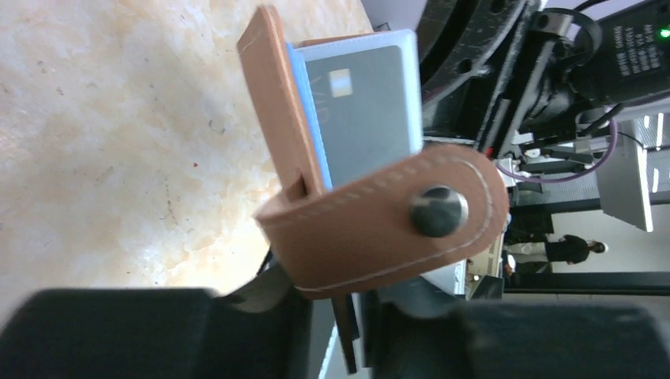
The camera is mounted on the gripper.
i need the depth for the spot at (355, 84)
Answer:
That's 12.0 centimetres.
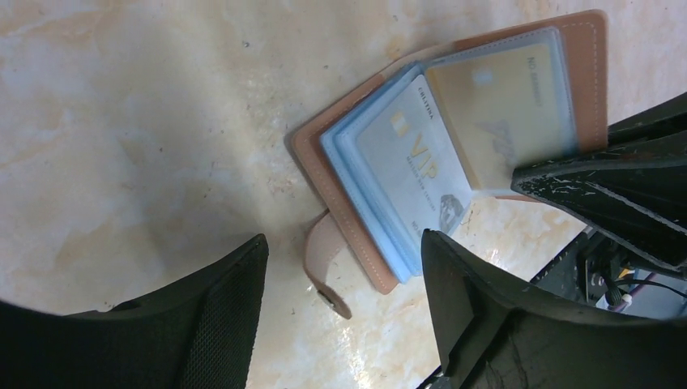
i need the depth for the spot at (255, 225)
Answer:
That's 15.1 centimetres.
